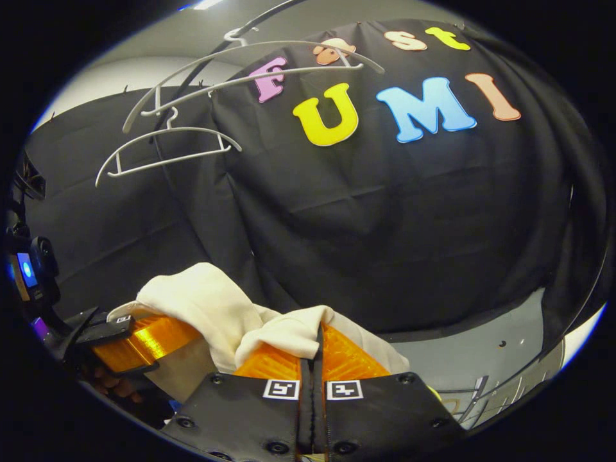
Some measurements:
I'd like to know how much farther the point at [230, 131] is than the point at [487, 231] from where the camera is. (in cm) About 39.9 centimeters.
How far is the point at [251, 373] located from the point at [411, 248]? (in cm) approx 86.0 centimeters
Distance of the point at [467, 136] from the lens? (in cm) I'd say 53.1 centimeters.
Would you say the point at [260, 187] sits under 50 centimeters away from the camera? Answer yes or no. No
